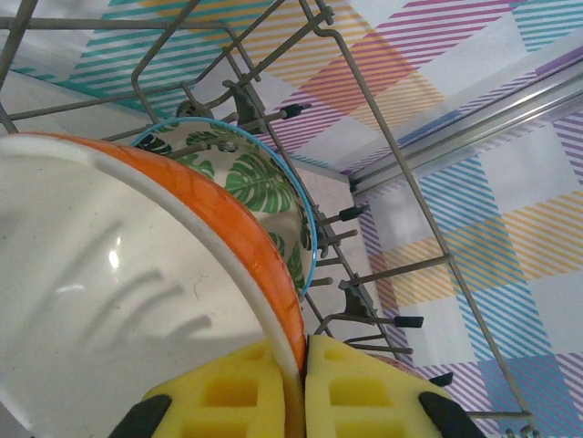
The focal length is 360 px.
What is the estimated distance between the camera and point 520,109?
1.421 ft

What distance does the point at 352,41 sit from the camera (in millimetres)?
304

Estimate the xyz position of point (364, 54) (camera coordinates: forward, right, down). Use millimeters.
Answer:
(323, 70, -150)

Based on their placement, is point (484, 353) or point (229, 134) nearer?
point (229, 134)

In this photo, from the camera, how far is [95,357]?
0.14 metres

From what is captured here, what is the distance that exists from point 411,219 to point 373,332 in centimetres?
18.6

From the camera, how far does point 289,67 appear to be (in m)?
0.32

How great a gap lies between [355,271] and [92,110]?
0.34 m

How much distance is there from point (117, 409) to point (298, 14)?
0.27 m

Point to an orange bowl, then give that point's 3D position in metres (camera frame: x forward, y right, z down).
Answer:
[264, 265], at (0.075, -0.005, 0.009)

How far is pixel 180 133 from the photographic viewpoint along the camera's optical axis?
0.594ft

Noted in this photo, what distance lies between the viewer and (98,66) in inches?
10.53

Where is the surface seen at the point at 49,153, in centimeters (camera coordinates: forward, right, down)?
(7.4, -5.0, -1.4)

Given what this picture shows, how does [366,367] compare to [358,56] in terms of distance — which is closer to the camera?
[366,367]

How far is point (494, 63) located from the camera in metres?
0.38

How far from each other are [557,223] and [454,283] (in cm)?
14.4

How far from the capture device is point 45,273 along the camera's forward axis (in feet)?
0.41

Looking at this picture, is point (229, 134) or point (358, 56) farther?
point (358, 56)

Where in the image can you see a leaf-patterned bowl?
(260,182)
